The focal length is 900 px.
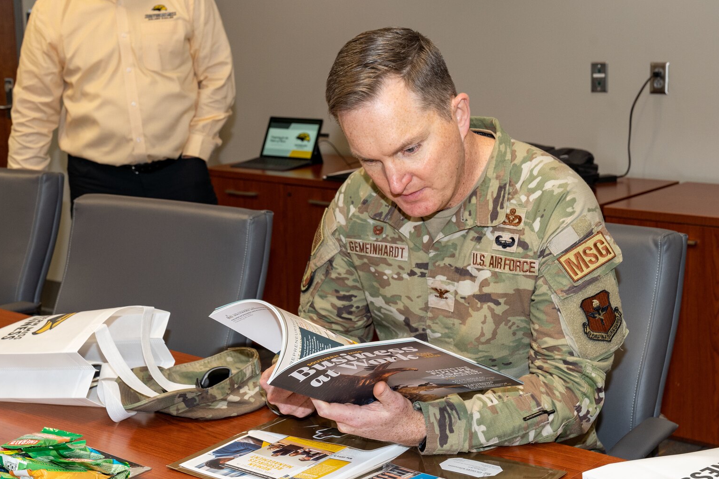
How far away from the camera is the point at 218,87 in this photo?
3.26 m

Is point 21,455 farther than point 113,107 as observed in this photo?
No

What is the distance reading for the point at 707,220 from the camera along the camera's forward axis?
2.76m

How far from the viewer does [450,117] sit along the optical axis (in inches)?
55.9

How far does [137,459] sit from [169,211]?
2.64 feet

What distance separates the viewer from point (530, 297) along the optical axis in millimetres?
1481

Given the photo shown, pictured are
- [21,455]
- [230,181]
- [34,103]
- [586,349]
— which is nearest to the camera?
[21,455]

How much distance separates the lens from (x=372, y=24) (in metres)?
4.20

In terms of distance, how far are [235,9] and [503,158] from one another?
136 inches

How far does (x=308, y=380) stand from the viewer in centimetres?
113

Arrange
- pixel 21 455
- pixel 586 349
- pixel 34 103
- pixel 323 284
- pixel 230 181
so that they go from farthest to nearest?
pixel 230 181
pixel 34 103
pixel 323 284
pixel 586 349
pixel 21 455

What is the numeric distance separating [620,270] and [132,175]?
2062 mm

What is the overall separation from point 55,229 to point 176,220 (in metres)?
0.58

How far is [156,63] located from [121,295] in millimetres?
1369

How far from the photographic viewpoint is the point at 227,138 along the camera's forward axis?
4826mm

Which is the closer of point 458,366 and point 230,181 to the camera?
point 458,366

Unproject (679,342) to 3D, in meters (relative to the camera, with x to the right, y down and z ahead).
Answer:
(1.00, 0.32, 2.87)

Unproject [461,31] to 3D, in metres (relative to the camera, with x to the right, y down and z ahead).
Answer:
(0.44, -0.90, 3.92)

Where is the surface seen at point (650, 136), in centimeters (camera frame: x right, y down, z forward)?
(111, -39, 348)

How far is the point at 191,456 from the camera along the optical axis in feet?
4.16

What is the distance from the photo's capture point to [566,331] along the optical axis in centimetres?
139

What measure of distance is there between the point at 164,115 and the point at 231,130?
166cm
